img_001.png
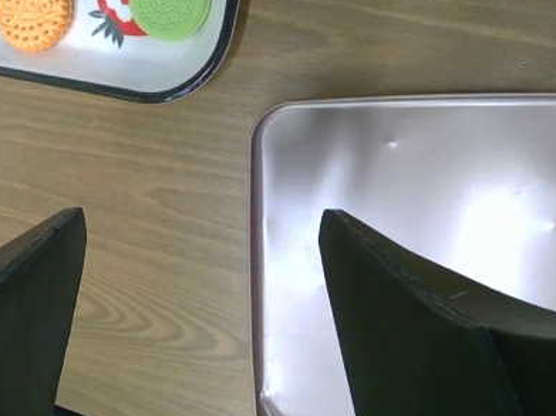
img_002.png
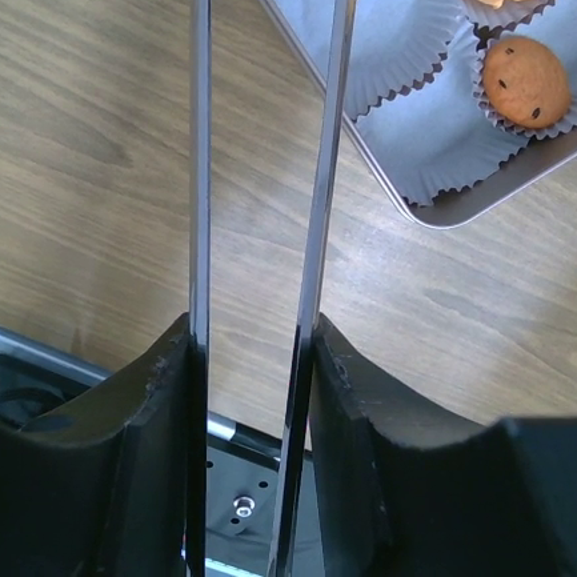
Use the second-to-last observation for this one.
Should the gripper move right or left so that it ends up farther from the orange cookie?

Right.

